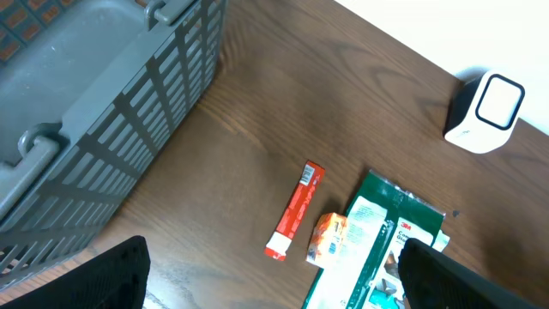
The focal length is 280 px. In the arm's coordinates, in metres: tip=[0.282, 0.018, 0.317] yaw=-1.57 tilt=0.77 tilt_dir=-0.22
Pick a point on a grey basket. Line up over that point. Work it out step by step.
Grey basket: at (90, 146)
Where the gripper would land: (226, 240)
Error right in the picture ≈ -0.114 m
Error up in the picture ≈ 0.067 m
Picture right, in the arm's axes = (cos(yaw), sin(yaw)) = (cos(-1.57), sin(-1.57)) = (0.001, -1.000)
Picture up, in the arm's axes = (-sin(yaw), cos(yaw)) = (1.000, 0.001)
Move = error right × picture right + error up × picture up = -0.114 × (0.001, -1.000) + 0.067 × (1.000, 0.001) = (0.067, 0.114) m
Target = tip + move = (0.282, 0.018) + (0.067, 0.114) = (0.349, 0.132) m
Distance to move = √(0.067² + 0.114²) = 0.132 m
Lined up to begin with (within 0.02 m)? 0.132 ≥ 0.02, so no
